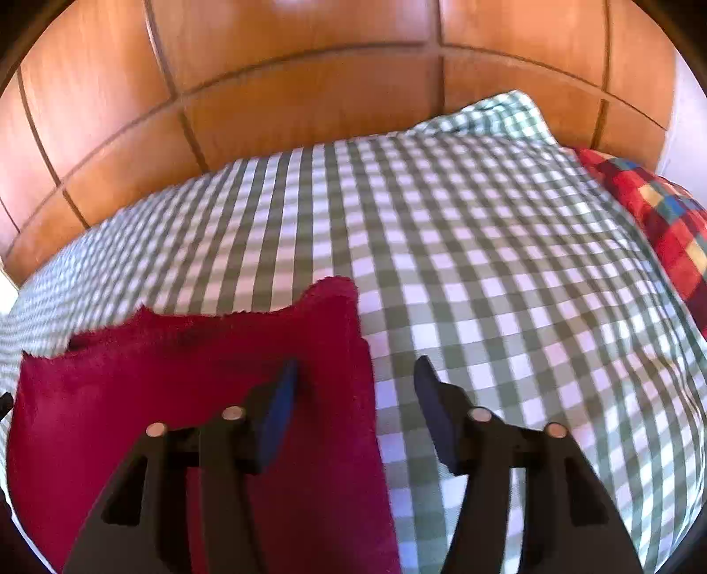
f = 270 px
Locate any wooden panels and estimate the distance from the camera (centimetres). Answer "absent" if you can't see it.
(287, 111), 34.2 cm
In this picture, how far from the camera is point (359, 215) (centimetres)?
The depth is 24.4 cm.
Of point (409, 195) and point (427, 114), is the latter farther from the camera?
yes
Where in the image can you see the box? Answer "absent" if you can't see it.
absent
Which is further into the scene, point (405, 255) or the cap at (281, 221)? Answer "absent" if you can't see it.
absent
